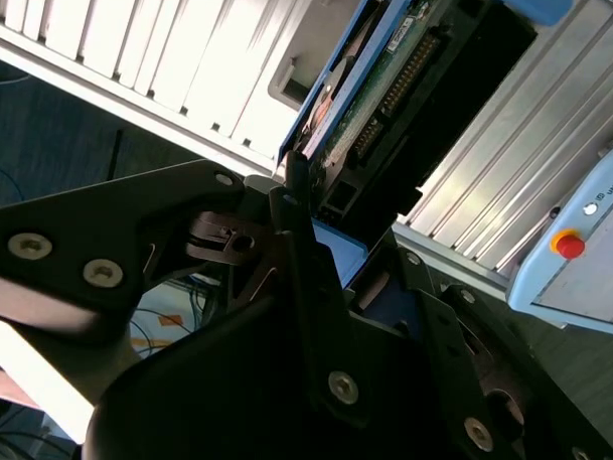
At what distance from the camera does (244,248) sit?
113 millimetres

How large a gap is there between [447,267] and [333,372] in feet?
1.796

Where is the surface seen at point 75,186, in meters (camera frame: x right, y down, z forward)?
(-0.834, -0.157, 1.418)

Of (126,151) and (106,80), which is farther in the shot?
(126,151)

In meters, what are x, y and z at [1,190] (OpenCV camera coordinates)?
(-1.115, -0.144, 1.424)

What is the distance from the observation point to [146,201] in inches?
3.54

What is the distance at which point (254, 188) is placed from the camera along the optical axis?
0.380 feet

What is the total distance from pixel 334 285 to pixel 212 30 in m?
0.404

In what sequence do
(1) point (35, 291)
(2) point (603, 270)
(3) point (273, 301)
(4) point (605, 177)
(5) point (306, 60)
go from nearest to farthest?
1. (1) point (35, 291)
2. (3) point (273, 301)
3. (5) point (306, 60)
4. (4) point (605, 177)
5. (2) point (603, 270)

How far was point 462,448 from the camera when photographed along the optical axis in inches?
2.64

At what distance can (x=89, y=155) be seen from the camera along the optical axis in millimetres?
1358

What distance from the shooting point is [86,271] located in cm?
6.7

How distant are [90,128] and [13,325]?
1462mm

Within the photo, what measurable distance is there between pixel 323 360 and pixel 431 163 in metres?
0.089

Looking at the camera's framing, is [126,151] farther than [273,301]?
Yes

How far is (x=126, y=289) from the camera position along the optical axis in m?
0.069

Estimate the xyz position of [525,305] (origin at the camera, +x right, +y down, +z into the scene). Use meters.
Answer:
(0.310, 0.107, 0.564)

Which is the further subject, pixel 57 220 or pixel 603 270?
pixel 603 270

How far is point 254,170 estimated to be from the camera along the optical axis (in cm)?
49.4

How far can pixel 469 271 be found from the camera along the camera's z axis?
23.03 inches

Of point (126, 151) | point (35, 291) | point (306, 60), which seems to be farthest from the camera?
point (126, 151)

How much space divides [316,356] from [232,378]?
0.015 meters
